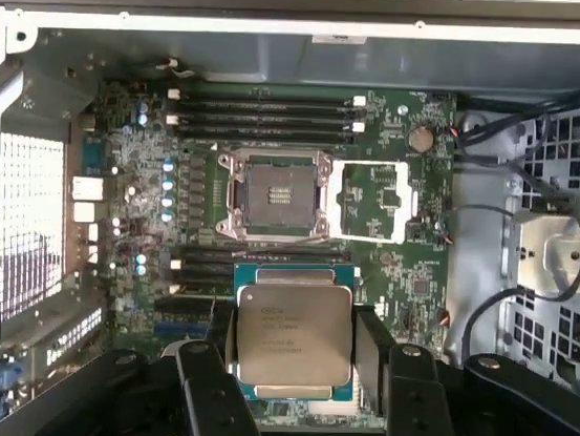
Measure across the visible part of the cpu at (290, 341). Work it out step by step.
Real size ≈ 5.0 cm
Opposite edges: (290, 398), (292, 265)
Apparent size = √((292 - 290)² + (398 - 265)²) = 133 px
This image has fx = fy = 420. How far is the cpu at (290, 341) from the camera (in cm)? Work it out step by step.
Distance = focal length × real size / apparent size = 420 × 5.0 / 133 = 15.8 cm
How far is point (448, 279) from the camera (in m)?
0.362
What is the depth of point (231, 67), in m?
0.304
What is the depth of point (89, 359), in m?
0.313
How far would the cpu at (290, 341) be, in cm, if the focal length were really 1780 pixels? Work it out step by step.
Distance = focal length × real size / apparent size = 1780 × 5.0 / 133 = 66.9 cm
